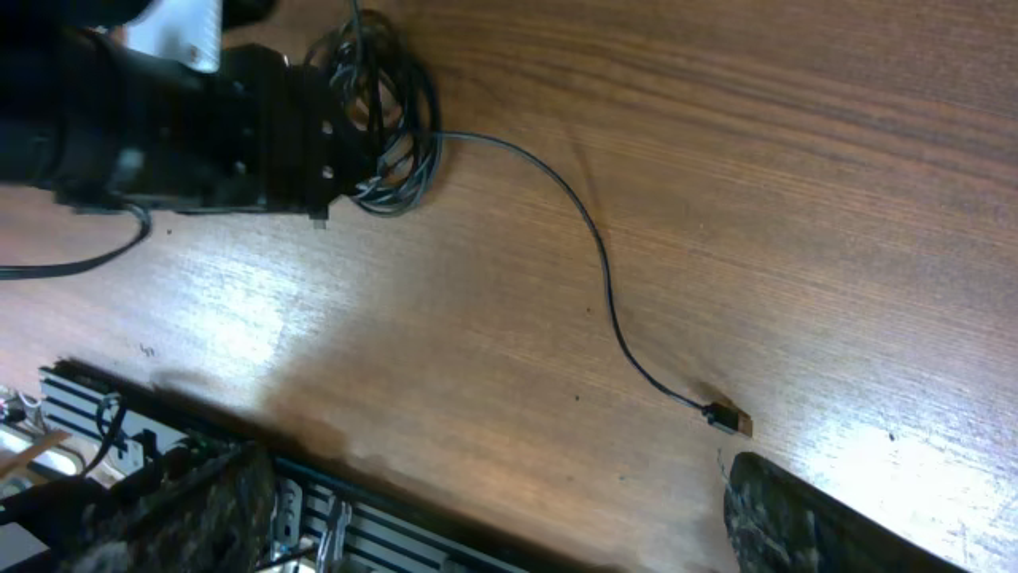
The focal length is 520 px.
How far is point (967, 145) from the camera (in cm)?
25.4
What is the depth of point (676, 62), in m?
0.282
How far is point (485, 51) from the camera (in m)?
0.310
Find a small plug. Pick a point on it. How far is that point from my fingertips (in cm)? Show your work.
Where the fingertips would meet: at (503, 475), depth ≈ 9.5 cm
Small plug: at (726, 416), depth ≈ 32.1 cm
Forward = object depth − fingertip depth = 32.1 − 9.5 = 22.6 cm
Right of the fingertips ≈ 13.8 cm
Down from the fingertips ≈ 4.6 cm
Distance = √(forward² + right² + down²) = √(22.6² + 13.8² + 4.6²) = 26.9 cm
